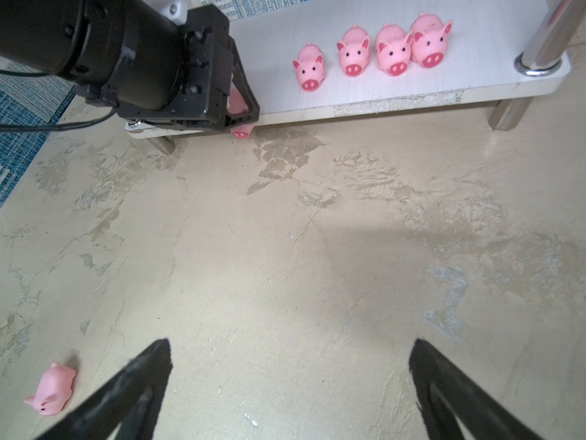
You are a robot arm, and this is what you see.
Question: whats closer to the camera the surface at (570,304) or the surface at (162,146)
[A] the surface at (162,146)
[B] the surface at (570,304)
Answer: B

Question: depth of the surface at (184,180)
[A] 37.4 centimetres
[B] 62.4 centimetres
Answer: A

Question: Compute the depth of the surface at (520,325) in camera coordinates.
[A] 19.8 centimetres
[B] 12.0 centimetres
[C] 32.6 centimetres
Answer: A

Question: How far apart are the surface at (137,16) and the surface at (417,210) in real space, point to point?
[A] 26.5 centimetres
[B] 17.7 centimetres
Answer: A

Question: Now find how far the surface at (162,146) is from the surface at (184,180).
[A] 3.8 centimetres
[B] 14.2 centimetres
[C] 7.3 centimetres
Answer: C

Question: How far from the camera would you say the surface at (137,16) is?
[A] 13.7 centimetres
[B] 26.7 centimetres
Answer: A

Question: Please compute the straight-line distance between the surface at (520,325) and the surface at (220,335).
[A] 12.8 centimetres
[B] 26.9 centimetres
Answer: B

